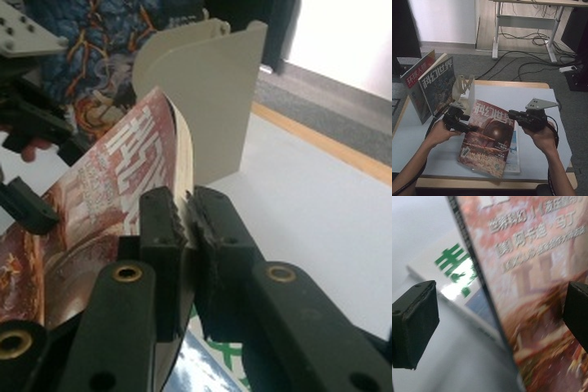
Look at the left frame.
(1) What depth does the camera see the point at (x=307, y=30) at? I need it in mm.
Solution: That's 1814 millimetres.
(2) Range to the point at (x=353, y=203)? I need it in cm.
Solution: Roughly 40.9 centimetres from the viewpoint.
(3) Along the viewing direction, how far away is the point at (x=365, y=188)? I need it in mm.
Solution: Around 428 millimetres.
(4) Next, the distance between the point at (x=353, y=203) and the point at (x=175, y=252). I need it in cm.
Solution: Around 37.3 centimetres.
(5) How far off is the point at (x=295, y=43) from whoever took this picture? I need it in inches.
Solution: Roughly 74.7 inches from the viewpoint.
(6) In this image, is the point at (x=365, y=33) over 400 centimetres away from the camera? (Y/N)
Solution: N.
